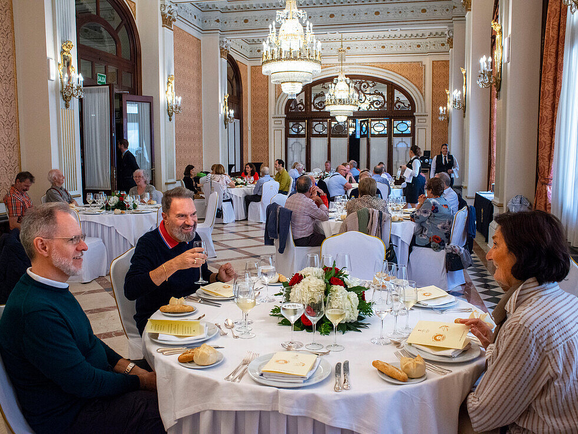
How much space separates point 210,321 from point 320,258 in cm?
60

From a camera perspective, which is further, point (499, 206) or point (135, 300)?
point (499, 206)

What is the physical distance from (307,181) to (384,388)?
13.9ft

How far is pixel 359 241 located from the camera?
3.80m

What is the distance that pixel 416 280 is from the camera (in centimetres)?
547

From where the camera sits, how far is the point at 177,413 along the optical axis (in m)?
1.86

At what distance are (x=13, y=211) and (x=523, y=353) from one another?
6.13 meters

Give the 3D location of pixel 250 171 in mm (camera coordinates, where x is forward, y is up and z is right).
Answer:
(13656, 1235, -1051)

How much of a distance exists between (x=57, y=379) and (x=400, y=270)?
4.88 ft

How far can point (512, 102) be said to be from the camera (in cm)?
649

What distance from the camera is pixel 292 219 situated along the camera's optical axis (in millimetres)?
5687

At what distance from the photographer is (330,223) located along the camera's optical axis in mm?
5881

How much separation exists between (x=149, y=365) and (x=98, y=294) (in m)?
3.39

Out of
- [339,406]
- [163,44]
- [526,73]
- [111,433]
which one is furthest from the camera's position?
[163,44]

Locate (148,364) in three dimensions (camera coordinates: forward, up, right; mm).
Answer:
(2510, -729, -695)

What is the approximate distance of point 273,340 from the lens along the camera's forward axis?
211 cm

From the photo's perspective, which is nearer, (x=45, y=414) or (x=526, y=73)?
(x=45, y=414)

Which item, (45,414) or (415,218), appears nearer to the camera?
(45,414)

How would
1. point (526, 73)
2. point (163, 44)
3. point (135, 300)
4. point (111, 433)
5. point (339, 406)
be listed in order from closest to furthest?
point (339, 406) < point (111, 433) < point (135, 300) < point (526, 73) < point (163, 44)

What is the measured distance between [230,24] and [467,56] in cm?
660

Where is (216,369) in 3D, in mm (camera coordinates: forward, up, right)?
(1858, -558, -266)

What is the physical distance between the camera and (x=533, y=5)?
632cm

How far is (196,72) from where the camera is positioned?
552 inches
